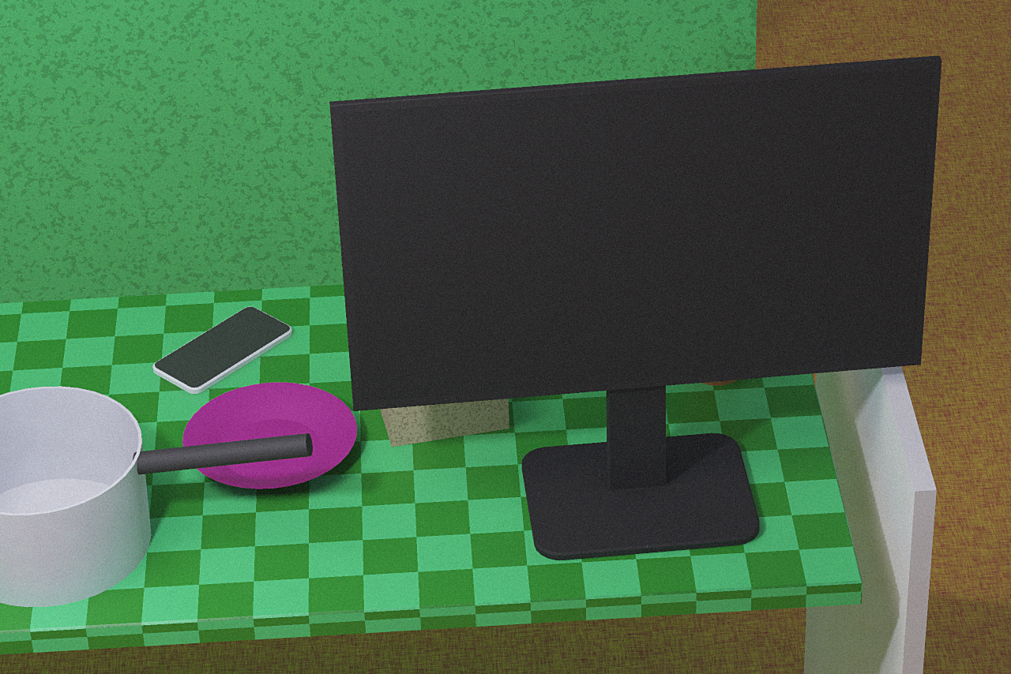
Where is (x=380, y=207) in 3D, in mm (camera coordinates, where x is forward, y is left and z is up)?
(2556, 113, 117)

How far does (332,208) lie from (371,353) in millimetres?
840

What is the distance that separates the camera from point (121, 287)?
3518mm

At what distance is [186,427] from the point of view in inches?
112.94

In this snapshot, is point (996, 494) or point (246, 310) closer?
point (246, 310)

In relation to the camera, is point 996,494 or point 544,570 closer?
point 544,570

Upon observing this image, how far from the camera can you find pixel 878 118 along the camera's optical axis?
8.376ft

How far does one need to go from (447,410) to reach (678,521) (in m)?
0.274

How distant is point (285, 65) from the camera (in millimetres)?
3346

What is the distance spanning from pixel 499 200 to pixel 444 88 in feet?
2.732

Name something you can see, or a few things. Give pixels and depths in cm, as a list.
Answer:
- plate (271, 420): 290.5 cm
- monitor (636, 265): 262.1 cm

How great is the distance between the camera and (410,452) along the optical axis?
9.386 feet

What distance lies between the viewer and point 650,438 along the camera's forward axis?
2.753 m

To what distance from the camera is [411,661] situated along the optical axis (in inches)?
146.93

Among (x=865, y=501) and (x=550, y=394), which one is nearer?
(x=550, y=394)

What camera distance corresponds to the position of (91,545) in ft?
8.727

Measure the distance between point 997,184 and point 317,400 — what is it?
6.613 ft

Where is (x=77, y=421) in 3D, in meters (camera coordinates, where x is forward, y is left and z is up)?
(2.794, 0.423, -0.084)
